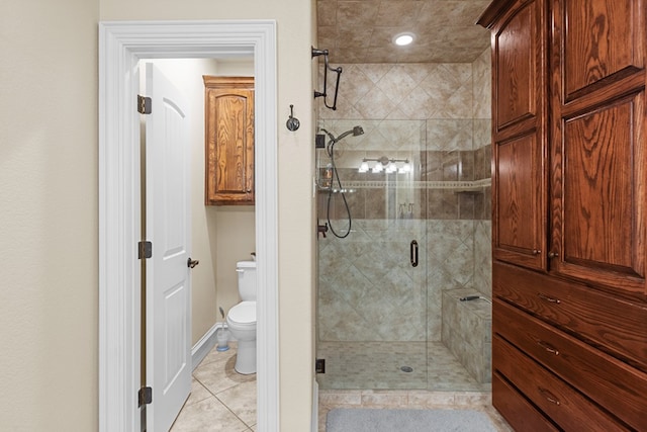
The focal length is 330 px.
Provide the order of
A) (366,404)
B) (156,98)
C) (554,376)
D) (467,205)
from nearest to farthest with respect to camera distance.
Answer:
(554,376), (156,98), (366,404), (467,205)

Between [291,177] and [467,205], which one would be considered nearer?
[291,177]

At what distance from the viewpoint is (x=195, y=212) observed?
276cm

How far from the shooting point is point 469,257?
2.97 metres

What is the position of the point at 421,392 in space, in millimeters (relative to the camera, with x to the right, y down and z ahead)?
(670, 1209, 2271)

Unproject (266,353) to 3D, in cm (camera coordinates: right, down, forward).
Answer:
(-26, 62, 150)

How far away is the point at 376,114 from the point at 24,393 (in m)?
3.07

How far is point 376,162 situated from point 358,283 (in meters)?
1.03

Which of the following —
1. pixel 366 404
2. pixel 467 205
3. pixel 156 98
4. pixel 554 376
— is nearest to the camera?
pixel 554 376

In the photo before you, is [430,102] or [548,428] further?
[430,102]

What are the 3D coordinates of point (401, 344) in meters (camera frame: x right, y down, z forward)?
(0.64, 1.05, 2.71)

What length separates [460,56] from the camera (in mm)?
3088

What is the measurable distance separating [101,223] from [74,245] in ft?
0.56

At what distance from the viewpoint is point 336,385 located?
2.30 meters

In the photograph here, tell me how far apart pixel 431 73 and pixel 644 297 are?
9.07 feet

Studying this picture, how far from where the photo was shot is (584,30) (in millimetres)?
1200

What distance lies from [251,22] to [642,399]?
1.99 meters

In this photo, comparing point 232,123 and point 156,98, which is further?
point 232,123

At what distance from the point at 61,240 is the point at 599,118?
6.68 feet

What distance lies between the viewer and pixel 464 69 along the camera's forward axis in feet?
10.6

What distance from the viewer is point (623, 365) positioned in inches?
42.2

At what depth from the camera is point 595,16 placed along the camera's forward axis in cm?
115

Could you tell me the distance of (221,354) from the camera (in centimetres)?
293
